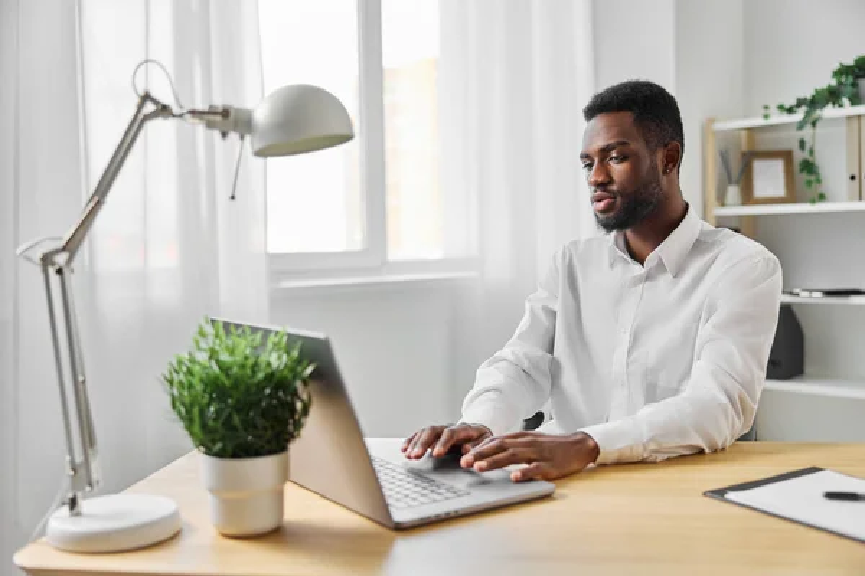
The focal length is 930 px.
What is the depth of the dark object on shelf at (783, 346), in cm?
330.5
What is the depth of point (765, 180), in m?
3.365
